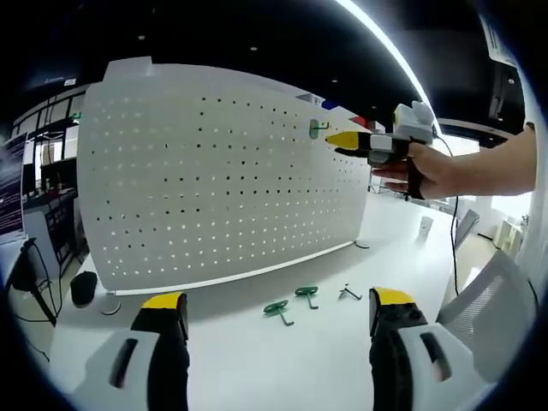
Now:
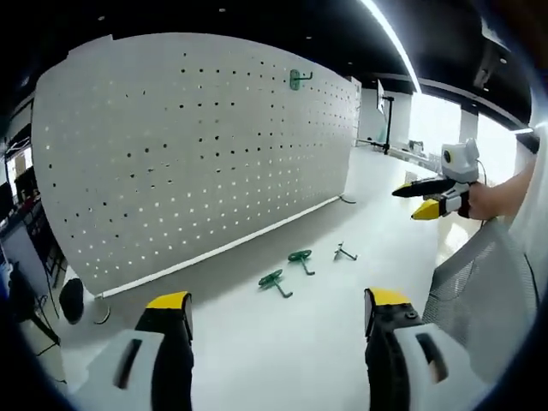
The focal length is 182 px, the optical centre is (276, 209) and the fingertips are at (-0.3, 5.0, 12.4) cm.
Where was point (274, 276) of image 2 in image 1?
[280, 306]
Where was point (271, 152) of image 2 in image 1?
[290, 195]
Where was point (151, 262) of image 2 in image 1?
[168, 275]
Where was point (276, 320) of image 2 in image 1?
[275, 344]
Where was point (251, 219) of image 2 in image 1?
[266, 254]
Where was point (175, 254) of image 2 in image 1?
[192, 273]
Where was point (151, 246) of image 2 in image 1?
[172, 261]
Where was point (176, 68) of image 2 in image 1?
[210, 111]
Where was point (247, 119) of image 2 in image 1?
[269, 163]
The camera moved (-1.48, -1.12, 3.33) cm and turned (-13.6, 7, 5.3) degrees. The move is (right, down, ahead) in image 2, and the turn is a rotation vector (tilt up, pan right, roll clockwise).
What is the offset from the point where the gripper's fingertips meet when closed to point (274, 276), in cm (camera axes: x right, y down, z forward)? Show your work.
In image 1: (280, 306)
Lens distortion: too large to triangulate
Estimated depth ~ 27.0 cm
Right of the camera ~ -0.3 cm
Down from the camera ~ 10.5 cm
From the fingertips = (right, down, depth) - fingertips = (-0.3, 10.5, 27.0) - (-0.3, 5.0, 12.4) = (0.0, 5.5, 14.6) cm
Between the fingers? no
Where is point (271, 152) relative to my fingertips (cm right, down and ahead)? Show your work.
In image 1: (290, 195)
Lens distortion: small
Without the rotation = (290, 195) rotated by (13.6, -7, -5.3) degrees = (264, 150)
Parallax in x = 264 - 271 = -7 px, too small to triangulate
Estimated depth ~ 32.1 cm
Right of the camera ~ -0.9 cm
Down from the camera ~ -10.3 cm
From the fingertips = (right, down, depth) - fingertips = (-0.9, -10.3, 32.1) - (-0.3, 5.0, 12.4) = (-0.6, -15.3, 19.7) cm
Between the fingers? no
